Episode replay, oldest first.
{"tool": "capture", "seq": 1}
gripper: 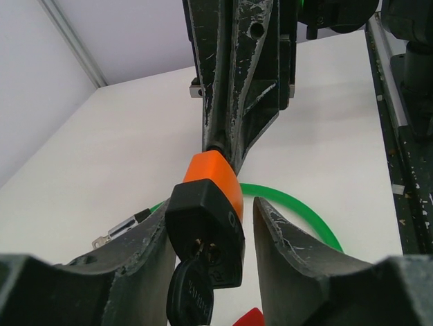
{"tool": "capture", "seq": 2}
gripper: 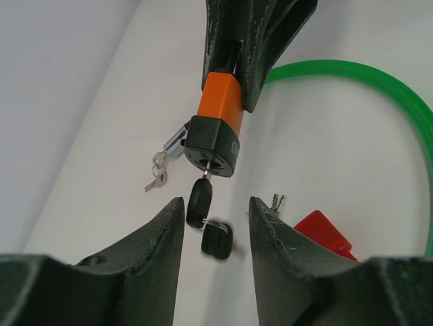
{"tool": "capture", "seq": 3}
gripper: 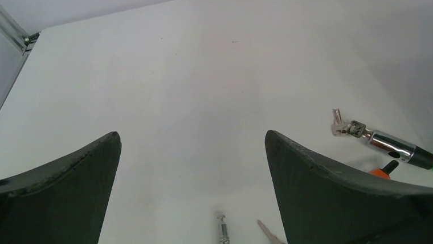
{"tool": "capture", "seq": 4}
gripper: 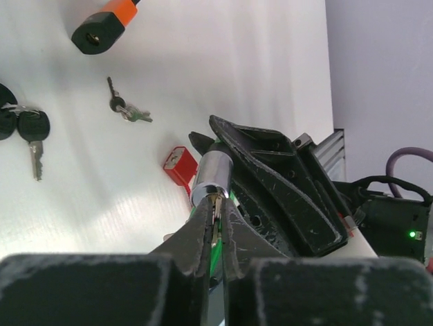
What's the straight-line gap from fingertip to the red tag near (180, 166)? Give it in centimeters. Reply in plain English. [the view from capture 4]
Distance from the fingertips to the red tag near (180, 166): 18.2 cm.

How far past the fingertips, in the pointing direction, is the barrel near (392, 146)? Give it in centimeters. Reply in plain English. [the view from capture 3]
The along-axis distance from the fingertips to the barrel near (392, 146) works out to 5.6 cm.

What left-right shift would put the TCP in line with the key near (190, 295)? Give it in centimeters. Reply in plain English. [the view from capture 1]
The left/right gap between the gripper fingers and the key near (190, 295) measures 0.7 cm left.

